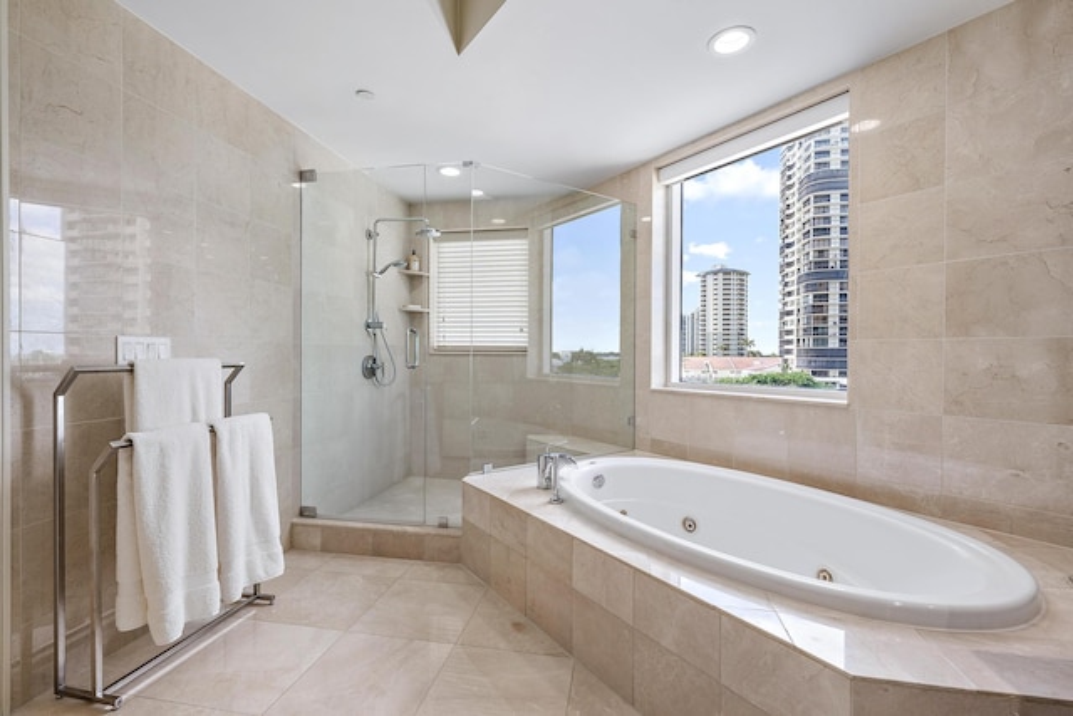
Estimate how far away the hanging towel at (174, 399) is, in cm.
163.2
